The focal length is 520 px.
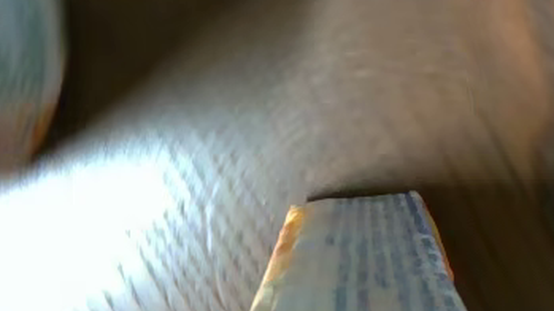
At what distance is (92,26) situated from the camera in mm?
107

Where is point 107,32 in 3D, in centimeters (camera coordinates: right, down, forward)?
(-3.2, -2.4, 10.7)

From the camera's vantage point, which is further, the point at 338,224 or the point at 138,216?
the point at 138,216

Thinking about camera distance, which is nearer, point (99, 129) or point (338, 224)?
point (338, 224)

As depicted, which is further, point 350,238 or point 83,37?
point 83,37

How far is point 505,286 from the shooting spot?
9.7cm

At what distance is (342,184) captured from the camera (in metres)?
0.101

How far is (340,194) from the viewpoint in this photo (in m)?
0.102

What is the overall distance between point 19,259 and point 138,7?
6.0cm

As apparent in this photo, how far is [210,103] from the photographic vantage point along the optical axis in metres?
0.105

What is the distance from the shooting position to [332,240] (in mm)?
82

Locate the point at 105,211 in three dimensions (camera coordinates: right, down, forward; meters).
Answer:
(-0.035, 0.012, 0.113)

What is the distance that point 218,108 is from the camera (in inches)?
4.11

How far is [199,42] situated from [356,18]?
0.030m

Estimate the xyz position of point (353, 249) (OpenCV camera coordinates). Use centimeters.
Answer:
(1.2, 1.4, 7.6)

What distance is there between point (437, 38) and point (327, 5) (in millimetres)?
21

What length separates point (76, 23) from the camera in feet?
0.354

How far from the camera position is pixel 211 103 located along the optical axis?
105 mm

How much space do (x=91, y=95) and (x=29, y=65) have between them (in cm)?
1.3

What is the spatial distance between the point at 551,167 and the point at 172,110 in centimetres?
7.5
